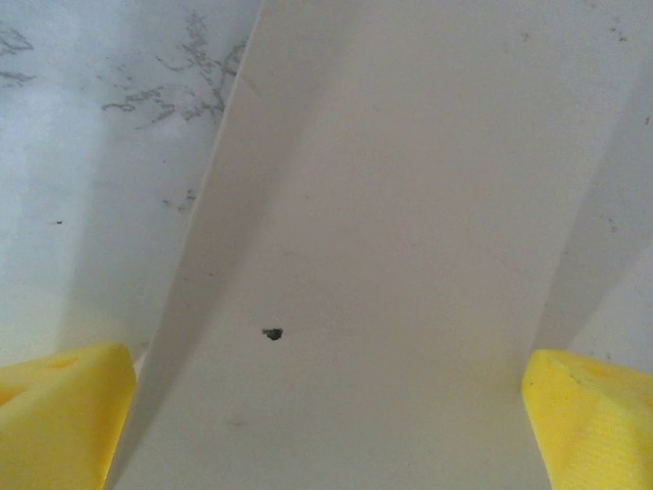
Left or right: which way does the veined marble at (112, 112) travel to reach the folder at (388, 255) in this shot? right
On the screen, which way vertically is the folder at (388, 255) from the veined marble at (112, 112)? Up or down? down
